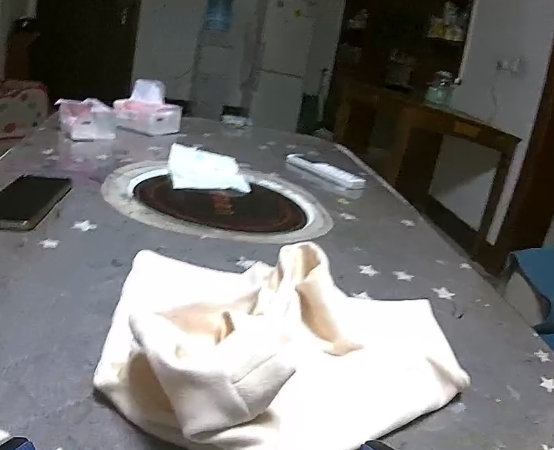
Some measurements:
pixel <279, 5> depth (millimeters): 4409
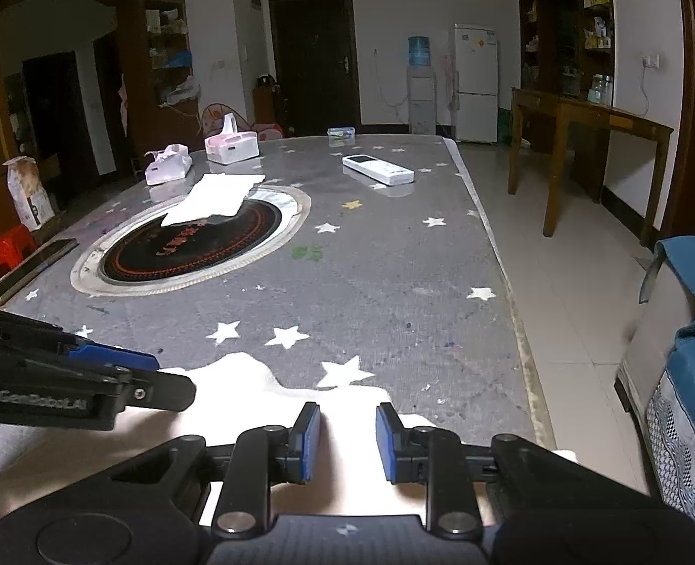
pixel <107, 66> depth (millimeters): 3367
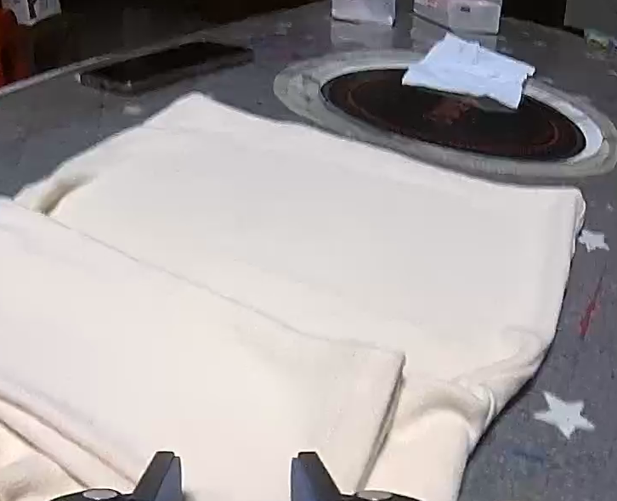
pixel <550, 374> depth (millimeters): 245
